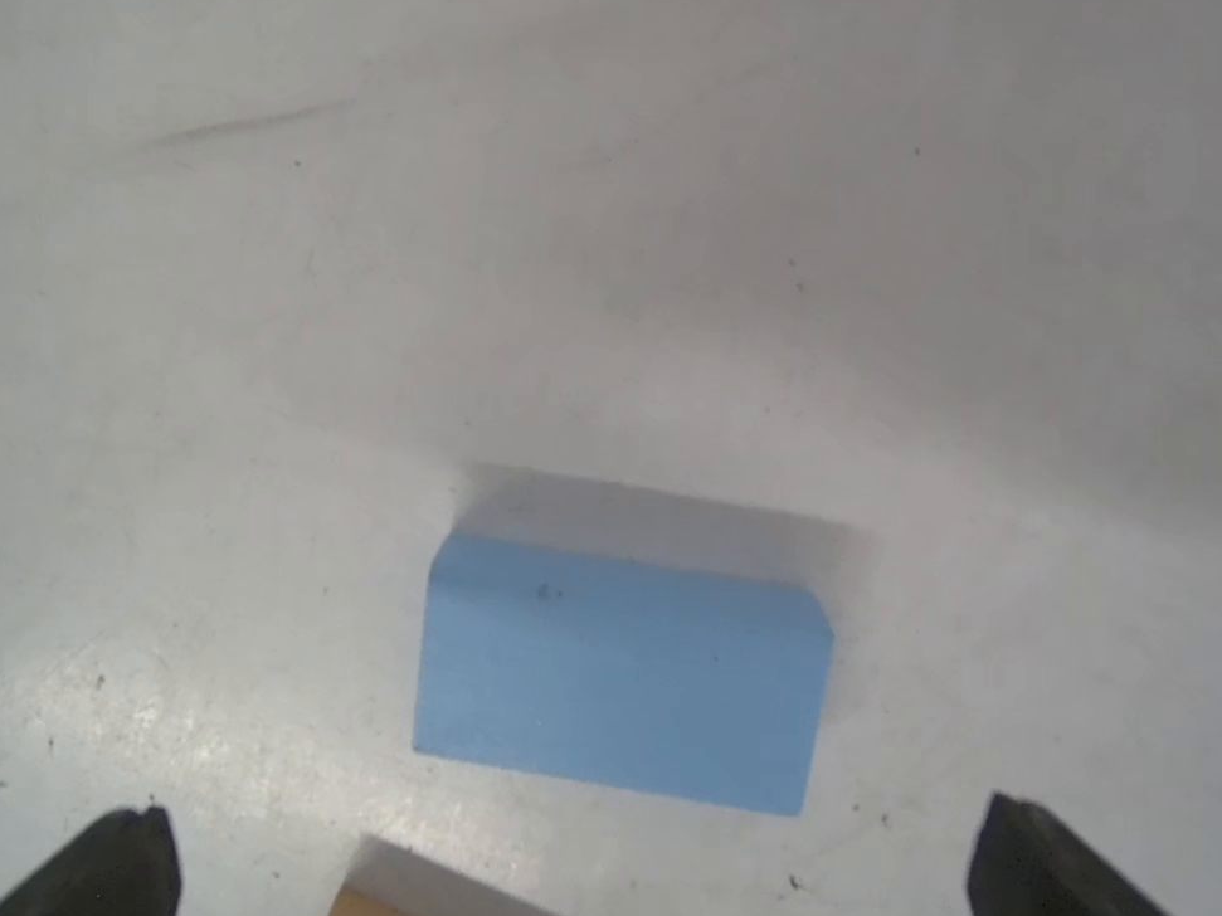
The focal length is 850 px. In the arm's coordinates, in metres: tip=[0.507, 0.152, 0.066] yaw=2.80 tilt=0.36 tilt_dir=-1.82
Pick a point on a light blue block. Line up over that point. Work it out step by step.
Light blue block: at (603, 671)
Going straight down, the gripper lands at: (590, 717)
Offset right in the picture ≈ 0.002 m
Offset up in the picture ≈ 0.006 m
Picture right, in the arm's axes = (cos(yaw), sin(yaw)) = (cos(2.80), sin(2.80)) = (-0.942, 0.335)
Picture up, in the arm's axes = (-sin(yaw), cos(yaw)) = (-0.335, -0.942)
Move = offset right × picture right + offset up × picture up = 0.002 × (-0.942, 0.335) + 0.006 × (-0.335, -0.942) = (-0.004, -0.005) m
Goal = tip + move = (0.507, 0.152) + (-0.004, -0.005) = (0.503, 0.147) m
Length of the move = √((-0.004)² + (-0.005)²) = 0.006 m
Lined up before moving (within 0.02 m)? 0.006 < 0.02, so yes
